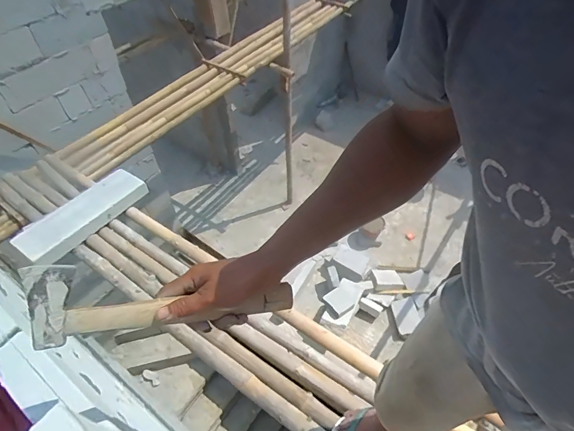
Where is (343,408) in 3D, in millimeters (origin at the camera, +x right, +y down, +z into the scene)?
(184, 630, 1207)

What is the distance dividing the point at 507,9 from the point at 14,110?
92.14 inches

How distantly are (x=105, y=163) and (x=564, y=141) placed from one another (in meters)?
2.175

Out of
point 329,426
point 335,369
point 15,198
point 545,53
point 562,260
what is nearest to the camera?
point 545,53

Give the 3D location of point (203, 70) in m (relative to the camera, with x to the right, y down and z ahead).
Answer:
(-0.595, -1.024, 2.621)

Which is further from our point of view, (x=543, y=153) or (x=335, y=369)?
(x=335, y=369)

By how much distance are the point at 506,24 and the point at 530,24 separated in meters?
0.013

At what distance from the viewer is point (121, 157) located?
6.792ft

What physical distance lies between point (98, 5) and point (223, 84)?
32.73 inches

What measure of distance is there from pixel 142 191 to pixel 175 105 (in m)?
0.895

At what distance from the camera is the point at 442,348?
1.947ft

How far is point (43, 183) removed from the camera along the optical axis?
180.3cm

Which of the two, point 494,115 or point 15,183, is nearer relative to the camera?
point 494,115

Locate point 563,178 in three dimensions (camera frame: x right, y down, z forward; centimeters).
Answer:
(14.0, -1.9, 18.7)

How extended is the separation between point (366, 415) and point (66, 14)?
2276 mm

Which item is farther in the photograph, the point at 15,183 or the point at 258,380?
the point at 15,183

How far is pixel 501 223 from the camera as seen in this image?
0.818 feet

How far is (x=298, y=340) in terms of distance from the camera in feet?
4.398

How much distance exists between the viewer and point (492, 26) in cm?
19.4

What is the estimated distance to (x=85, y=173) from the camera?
6.367ft

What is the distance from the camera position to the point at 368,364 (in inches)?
52.64

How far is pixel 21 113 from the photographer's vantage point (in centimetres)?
193.2

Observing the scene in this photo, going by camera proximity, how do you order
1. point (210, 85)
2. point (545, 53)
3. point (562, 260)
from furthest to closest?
point (210, 85) → point (562, 260) → point (545, 53)
